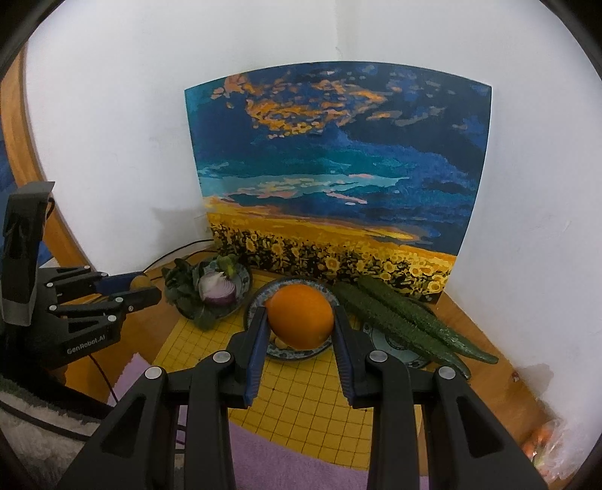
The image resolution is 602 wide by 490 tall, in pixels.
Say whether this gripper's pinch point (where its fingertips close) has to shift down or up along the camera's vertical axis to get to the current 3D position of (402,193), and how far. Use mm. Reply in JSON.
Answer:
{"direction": "up", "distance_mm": 121}

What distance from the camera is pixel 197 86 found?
296mm

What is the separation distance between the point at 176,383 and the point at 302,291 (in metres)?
0.069

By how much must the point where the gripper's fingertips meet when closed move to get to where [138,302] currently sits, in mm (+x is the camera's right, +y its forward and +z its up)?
(-140, 28, -6)

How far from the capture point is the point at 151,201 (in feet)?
1.453

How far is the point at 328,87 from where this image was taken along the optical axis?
25.1 centimetres

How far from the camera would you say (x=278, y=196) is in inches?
14.94

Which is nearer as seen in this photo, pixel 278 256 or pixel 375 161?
pixel 375 161

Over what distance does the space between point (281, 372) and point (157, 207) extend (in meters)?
0.444

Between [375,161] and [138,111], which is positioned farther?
[138,111]

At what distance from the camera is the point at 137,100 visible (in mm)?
297

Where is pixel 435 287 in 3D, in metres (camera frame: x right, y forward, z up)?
(0.243, 0.367, -0.063)

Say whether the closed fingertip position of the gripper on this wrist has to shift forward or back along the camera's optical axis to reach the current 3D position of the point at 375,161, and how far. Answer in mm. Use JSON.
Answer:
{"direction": "forward", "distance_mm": 161}

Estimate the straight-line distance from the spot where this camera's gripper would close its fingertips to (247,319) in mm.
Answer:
284

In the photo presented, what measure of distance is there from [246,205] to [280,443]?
1.302ft

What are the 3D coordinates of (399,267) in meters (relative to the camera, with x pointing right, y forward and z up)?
(0.168, 0.374, -0.026)

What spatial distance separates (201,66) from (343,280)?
527 mm

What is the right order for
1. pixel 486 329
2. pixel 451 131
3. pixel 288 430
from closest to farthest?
1. pixel 451 131
2. pixel 288 430
3. pixel 486 329

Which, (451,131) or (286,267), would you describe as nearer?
(451,131)

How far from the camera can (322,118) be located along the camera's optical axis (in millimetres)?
280

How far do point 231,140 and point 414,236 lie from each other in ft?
1.103

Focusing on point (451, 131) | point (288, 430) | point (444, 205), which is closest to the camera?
point (451, 131)

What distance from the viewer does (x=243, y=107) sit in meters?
0.302

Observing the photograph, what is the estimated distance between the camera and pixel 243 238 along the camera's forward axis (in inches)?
18.30

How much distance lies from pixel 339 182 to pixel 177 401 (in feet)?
1.067

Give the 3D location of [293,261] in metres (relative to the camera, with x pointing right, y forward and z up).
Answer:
(-0.017, 0.452, -0.018)

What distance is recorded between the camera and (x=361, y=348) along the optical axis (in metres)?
0.084
